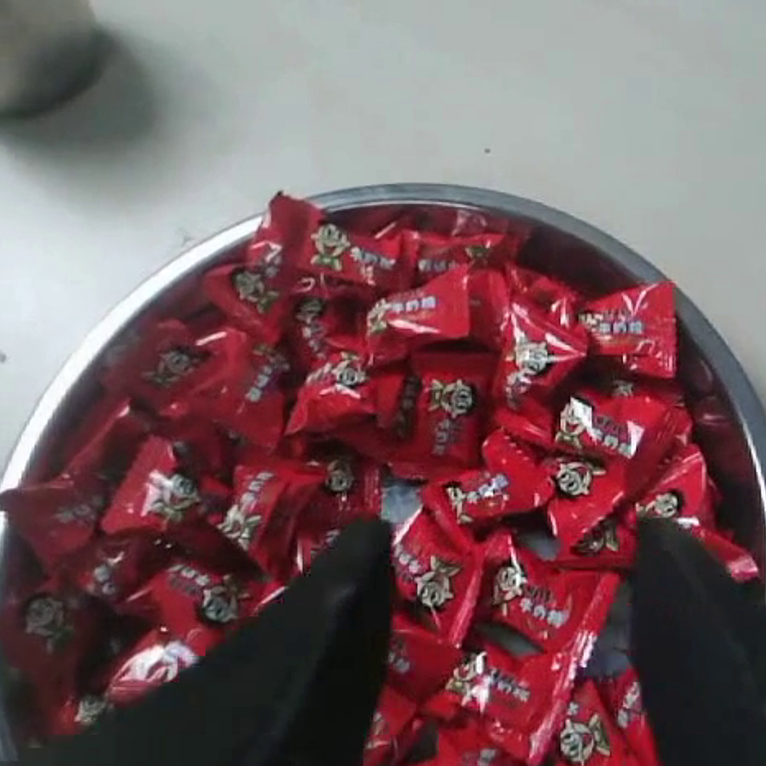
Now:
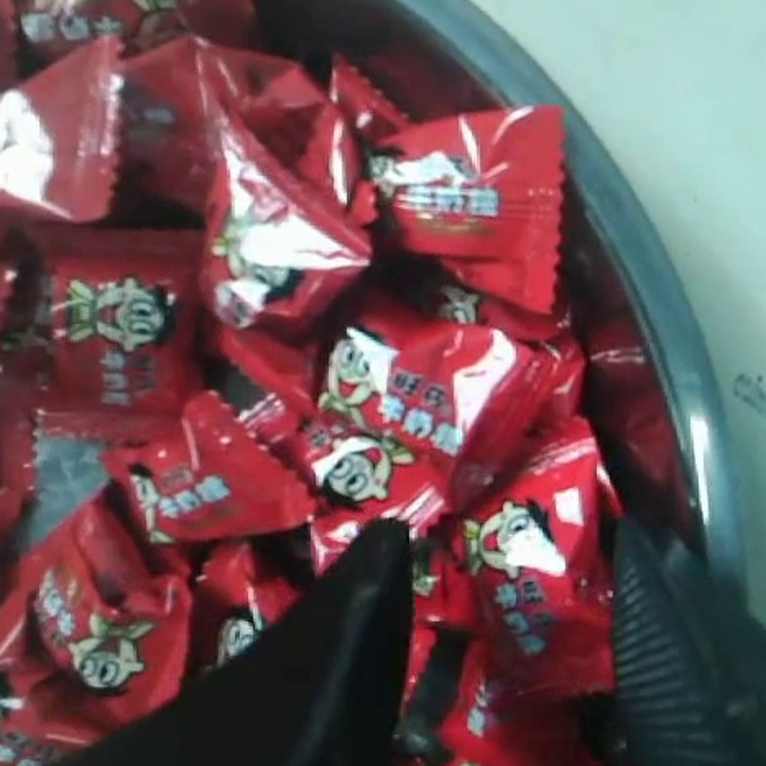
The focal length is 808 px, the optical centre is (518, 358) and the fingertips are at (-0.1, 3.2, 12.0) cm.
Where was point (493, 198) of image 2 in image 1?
[641, 325]
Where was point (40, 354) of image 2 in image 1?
[399, 428]
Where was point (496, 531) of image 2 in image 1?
[652, 508]
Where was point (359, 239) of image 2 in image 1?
[580, 342]
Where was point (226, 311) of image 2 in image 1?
[512, 387]
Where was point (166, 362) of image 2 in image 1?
[468, 427]
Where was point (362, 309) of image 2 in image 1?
[576, 390]
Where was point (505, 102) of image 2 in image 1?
[642, 284]
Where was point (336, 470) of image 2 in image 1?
[561, 478]
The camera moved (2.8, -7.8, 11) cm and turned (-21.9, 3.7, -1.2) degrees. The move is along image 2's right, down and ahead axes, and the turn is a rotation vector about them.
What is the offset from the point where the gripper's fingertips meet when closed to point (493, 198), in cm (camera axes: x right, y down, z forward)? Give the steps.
Same point in image 1: (641, 325)
Lens distortion: small
With the camera's turn undone = (641, 325) rotated by (21.9, -3.7, 1.2) degrees = (601, -2)
Shift in y = -2 − 198 = -200 px
Pixels from centre = -2 − 358 = -360 px
Depth = (focal length × move down − pixels from centre × move ahead) / shift = (808 × (-7.8) − (-360) × 11) / (-200) = (-6302.4 − (-3960)) / (-200) = -2342.4 / (-200) = 11.7 cm
Right of the camera = (x − centre x) × depth / focal length = (493 − 518) × 11.7 / 808 = -0.4 cm
Down from the camera = (y − centre y) × depth / focal length = (198 − 358) × 11.7 / 808 = -2.3 cm
Offset = (right, down, depth) − fingertips = (-0.4, -2.3, 11.7) − (-0.1, 3.2, 12.0) = (-0.3, -5.5, -0.3) cm
Would closing now pinch that exact spot? no
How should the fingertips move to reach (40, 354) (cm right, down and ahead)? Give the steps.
Same point in image 1: (399, 428)
Lens distortion: small
With the camera's turn undone = (399, 428) rotated by (21.9, -3.7, 1.2) degrees = (340, 107)
Shift in x = 340 − 40 = 300 px
Pixels from centre = 340 − 518 = -178 px
Depth = (focal length × move right − pixels from centre × move ahead) / shift = (808 × 2.8 − (-178) × 11) / 300 = (2262.4 − (-1958)) / 300 = 4220.4 / 300 = 14.1 cm
Right of the camera = (x − centre x) × depth / focal length = (40 − 518) × 14.1 / 808 = -8.3 cm
Down from the camera = (y − centre y) × depth / focal length = (354 − 358) × 14.1 / 808 = -0.1 cm
Offset = (right, down, depth) − fingertips = (-8.3, -0.1, 14.1) − (-0.1, 3.2, 12.0) = (-8.2, -3.3, 2.1) cm
Would closing now pinch that exact spot? no
